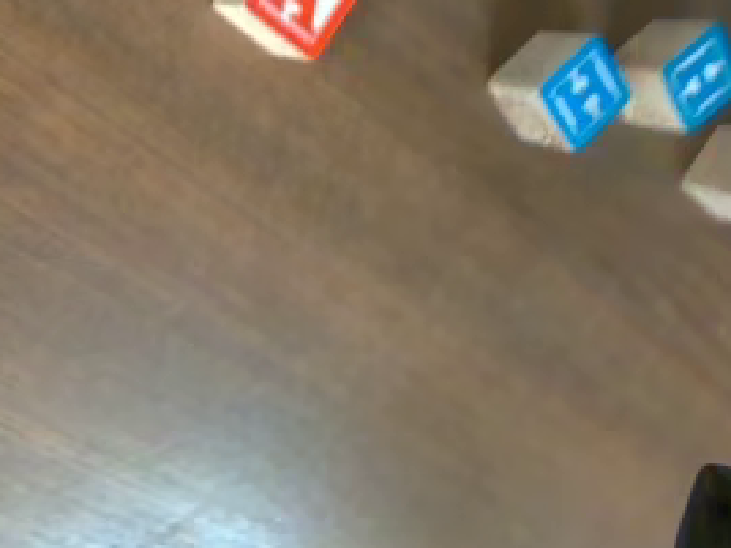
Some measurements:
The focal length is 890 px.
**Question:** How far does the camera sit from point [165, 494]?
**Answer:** Close to 33.1cm.

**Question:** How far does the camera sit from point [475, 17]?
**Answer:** Close to 33.4cm.

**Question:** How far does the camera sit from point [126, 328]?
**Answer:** Close to 30.5cm.

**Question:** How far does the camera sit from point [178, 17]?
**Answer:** Close to 28.2cm.

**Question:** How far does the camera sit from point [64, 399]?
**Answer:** Close to 30.1cm.

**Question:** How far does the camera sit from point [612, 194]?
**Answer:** Close to 38.7cm.

